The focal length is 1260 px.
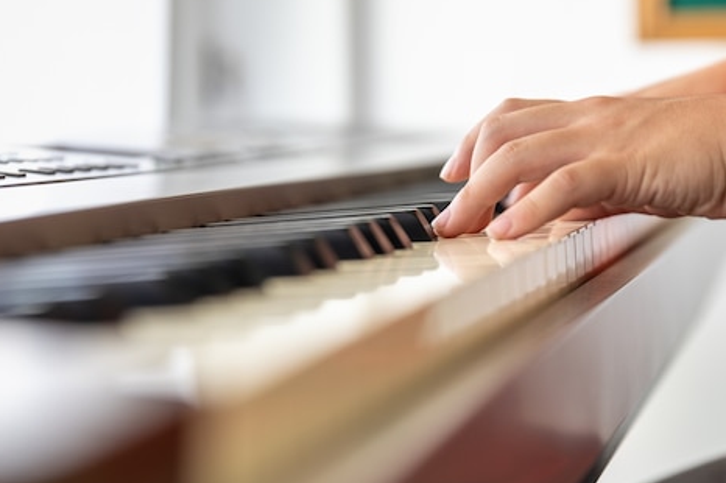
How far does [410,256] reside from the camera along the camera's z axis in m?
0.56

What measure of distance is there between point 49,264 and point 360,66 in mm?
1922

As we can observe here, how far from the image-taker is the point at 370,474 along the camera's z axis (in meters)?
0.32

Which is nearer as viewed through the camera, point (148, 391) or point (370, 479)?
point (148, 391)

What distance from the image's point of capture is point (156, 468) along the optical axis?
0.81 ft

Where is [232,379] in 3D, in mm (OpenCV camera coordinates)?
(-28, 30, 275)

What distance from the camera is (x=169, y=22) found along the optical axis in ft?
6.23

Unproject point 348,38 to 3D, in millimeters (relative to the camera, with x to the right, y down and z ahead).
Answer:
(-27, -376, 2319)

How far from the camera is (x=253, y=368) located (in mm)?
288

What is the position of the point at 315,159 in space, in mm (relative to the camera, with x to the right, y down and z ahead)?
(-39, -68, 1044)

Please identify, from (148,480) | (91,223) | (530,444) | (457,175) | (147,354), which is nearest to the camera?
(148,480)

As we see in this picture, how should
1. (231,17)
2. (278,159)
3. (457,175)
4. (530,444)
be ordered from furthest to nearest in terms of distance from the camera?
(231,17) → (278,159) → (457,175) → (530,444)

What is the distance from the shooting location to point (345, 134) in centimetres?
150

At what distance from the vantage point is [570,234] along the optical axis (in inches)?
25.3

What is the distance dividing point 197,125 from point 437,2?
0.67 m

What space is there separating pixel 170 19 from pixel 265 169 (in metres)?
1.06

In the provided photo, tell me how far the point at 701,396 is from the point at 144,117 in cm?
106

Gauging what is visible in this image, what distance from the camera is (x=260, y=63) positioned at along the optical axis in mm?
2206

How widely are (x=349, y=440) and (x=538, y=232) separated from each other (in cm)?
34

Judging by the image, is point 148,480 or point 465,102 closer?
point 148,480

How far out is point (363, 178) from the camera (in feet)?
2.97

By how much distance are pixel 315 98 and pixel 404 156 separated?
1160 millimetres

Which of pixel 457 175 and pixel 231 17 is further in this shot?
pixel 231 17
